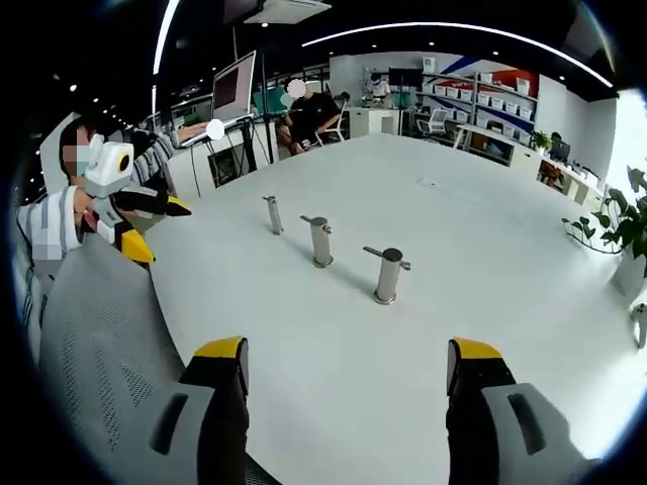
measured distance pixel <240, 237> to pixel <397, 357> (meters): 0.297
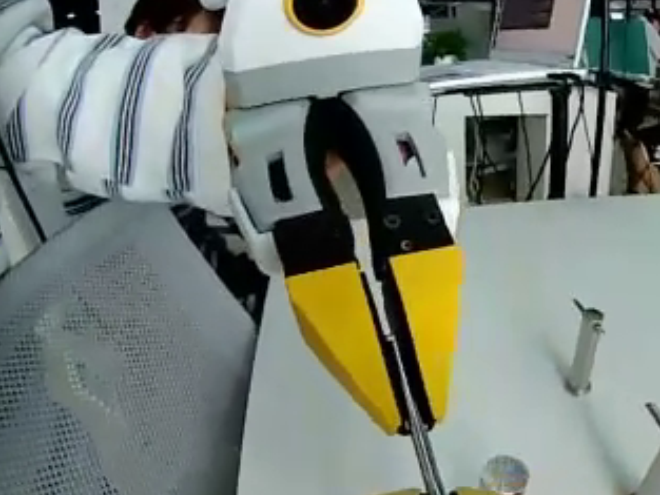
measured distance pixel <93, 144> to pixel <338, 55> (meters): 0.161
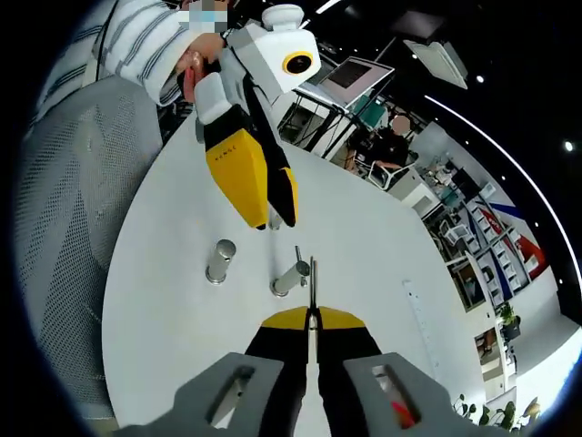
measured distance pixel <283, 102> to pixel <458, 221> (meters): 4.951
